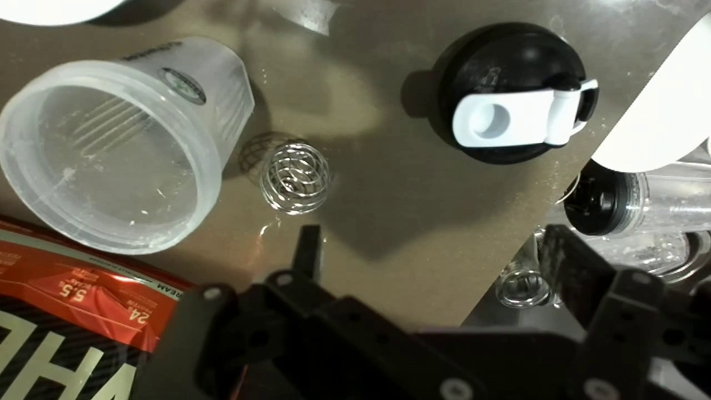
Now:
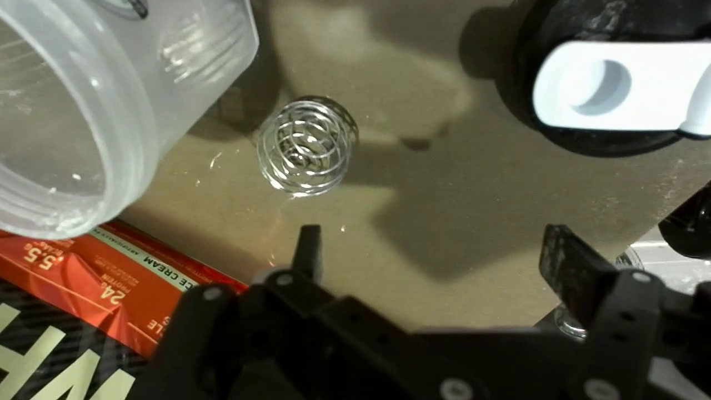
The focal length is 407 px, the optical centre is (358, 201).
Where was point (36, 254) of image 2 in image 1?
[69, 290]
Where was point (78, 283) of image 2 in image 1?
[108, 310]
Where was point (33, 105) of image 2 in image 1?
[105, 164]
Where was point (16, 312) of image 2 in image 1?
[62, 338]
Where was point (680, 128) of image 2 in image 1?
[544, 141]
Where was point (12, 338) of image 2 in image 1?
[63, 358]
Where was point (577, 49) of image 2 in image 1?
[476, 98]
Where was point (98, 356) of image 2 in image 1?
[134, 368]
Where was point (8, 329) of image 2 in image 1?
[58, 351]
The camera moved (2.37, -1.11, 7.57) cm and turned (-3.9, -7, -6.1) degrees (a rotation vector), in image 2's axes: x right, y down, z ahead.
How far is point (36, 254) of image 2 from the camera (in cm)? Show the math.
In image 1: (69, 290)
Lens distortion: small
Without the rotation = (69, 290) rotated by (3.9, 7, 6.1) degrees = (135, 230)
Parallax in x = 135 - 36 = 99 px
Pixels from centre = 135 - 358 = -223 px
Depth = (focal length × move right - pixels from centre × move ahead) / parallax = (407 × 2.37 - (-223) × 7.57) / 99 = (964.59 - (-1688.11)) / 99 = 2652.7 / 99 = 26.8 cm
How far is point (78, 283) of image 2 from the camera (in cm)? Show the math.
In image 1: (108, 310)
Lens distortion: small
Without the rotation = (108, 310) rotated by (3.9, 7, 6.1) degrees = (167, 252)
Parallax in x = 167 - 78 = 89 px
Pixels from centre = 167 - 358 = -191 px
Depth = (focal length × move right - pixels from centre × move ahead) / parallax = (407 × 2.37 - (-191) × 7.57) / 89 = (964.59 - (-1445.87)) / 89 = 2410.46 / 89 = 27.1 cm
